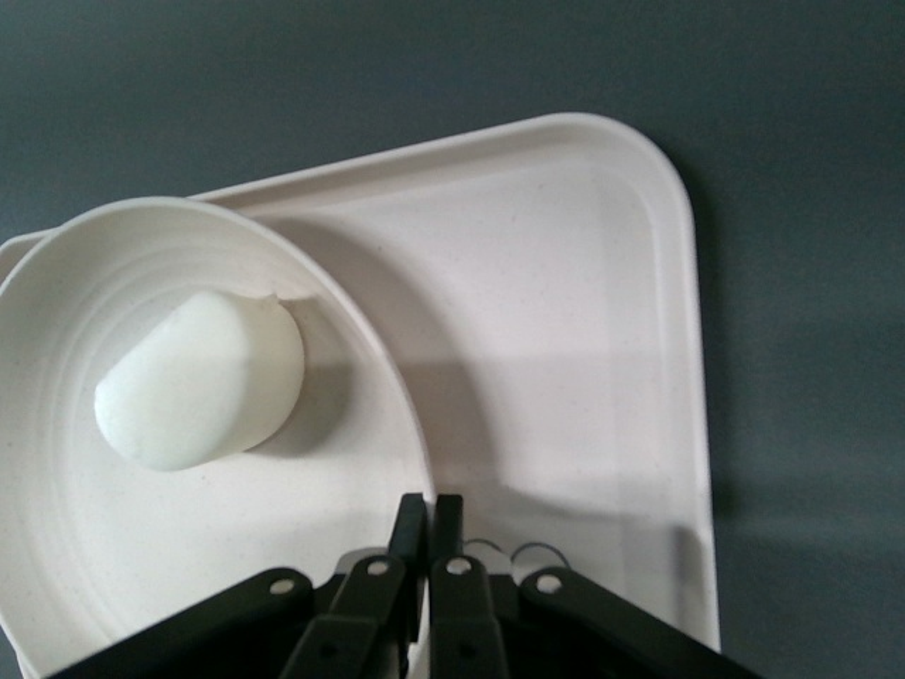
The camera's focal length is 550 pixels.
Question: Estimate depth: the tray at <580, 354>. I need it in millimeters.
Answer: approximately 153 mm

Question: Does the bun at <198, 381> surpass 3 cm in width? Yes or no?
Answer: yes

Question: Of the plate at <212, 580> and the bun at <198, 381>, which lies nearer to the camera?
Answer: the bun

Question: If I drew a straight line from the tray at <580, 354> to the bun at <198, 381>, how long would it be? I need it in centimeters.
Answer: approximately 10.6 cm

